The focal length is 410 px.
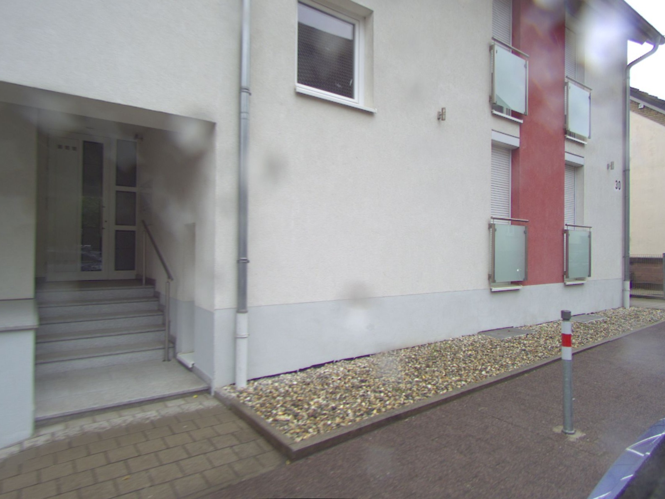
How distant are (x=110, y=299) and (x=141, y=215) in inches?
79.0

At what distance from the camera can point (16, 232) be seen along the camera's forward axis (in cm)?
458

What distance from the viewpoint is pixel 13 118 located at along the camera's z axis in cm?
455

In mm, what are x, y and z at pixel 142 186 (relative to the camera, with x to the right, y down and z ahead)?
(-3308, -1043, 6967)

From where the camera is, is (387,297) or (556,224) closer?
(387,297)

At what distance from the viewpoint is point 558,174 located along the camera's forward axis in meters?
8.32

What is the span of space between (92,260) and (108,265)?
260 mm

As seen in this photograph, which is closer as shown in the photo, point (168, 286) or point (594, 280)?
point (168, 286)

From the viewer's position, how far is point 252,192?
4.36 meters

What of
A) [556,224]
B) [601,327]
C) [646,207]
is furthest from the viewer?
[646,207]

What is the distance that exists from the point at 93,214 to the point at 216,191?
3807 millimetres

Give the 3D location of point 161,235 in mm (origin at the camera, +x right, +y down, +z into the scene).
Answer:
(-2456, -200, 5772)

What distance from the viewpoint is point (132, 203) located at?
23.1ft

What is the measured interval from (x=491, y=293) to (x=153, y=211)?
5554 mm

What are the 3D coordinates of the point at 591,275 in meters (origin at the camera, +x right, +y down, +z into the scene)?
(5.54, 0.53, 9.22)

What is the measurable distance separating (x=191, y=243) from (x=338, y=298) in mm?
1864

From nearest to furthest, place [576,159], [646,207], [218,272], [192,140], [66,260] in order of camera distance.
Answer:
[218,272] < [192,140] < [66,260] < [576,159] < [646,207]

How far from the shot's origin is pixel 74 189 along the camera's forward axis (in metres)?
6.45

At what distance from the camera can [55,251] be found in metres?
6.31

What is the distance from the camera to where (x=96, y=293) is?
5.52 meters

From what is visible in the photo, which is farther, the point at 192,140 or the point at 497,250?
the point at 497,250

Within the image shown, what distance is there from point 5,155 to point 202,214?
2.43 m

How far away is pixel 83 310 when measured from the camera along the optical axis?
5.20 m
